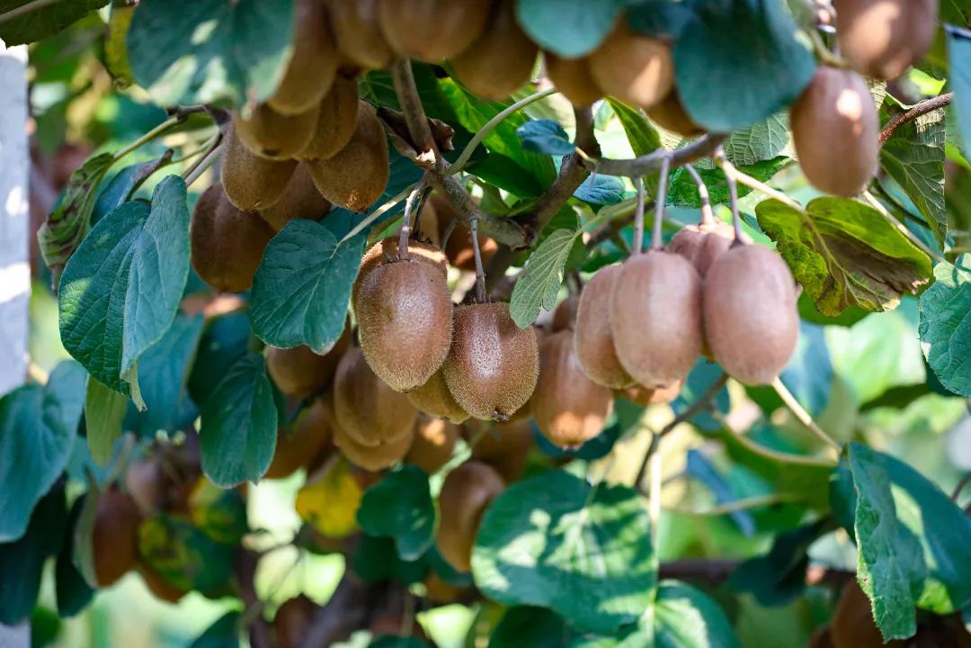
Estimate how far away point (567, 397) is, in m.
0.814
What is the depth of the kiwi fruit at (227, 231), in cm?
79.1
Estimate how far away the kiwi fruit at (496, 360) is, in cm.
66.9
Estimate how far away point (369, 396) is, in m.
0.841
